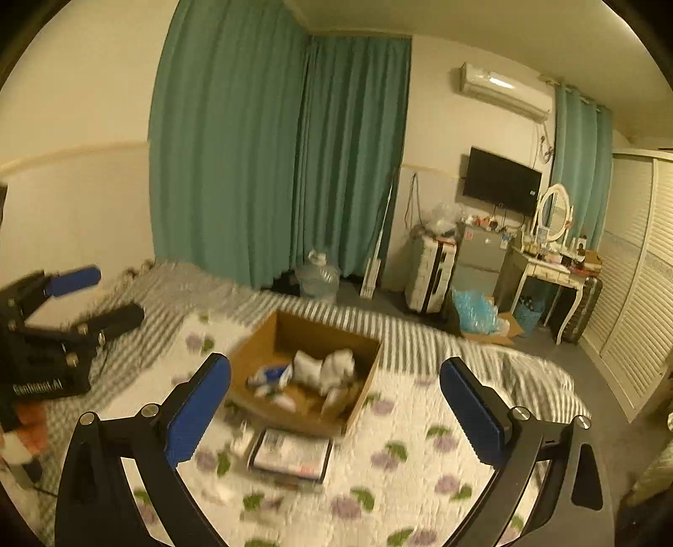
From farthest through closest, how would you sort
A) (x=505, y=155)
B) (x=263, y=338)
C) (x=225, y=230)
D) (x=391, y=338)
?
(x=505, y=155), (x=225, y=230), (x=391, y=338), (x=263, y=338)

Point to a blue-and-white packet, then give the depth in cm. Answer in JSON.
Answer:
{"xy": [271, 375], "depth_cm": 44.3}

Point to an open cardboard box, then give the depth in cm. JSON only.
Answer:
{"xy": [286, 333], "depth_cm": 52.5}

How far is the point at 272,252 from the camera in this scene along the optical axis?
203.9 centimetres

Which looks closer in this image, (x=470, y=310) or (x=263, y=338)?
(x=263, y=338)

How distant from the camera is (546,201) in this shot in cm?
165.3

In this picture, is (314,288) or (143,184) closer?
(143,184)

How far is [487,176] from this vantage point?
174.8 centimetres

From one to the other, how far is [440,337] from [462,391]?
1.974 feet

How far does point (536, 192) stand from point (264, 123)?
88.03 inches

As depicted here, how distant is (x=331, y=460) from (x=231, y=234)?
1384 millimetres

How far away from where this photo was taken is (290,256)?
7.875 feet

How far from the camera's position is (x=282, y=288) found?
6.755ft

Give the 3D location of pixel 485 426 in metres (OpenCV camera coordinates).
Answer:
(0.050, 0.048, 0.066)

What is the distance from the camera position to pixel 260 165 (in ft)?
5.145

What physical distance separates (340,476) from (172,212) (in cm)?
113.6

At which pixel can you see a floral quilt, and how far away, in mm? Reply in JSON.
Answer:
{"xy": [421, 455], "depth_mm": 353}

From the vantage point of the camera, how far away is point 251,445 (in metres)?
0.346

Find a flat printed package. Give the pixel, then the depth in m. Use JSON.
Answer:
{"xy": [292, 457], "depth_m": 0.309}

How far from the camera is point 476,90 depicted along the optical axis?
1449mm

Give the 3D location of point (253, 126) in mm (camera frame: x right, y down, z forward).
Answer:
(-515, -972, 1347)
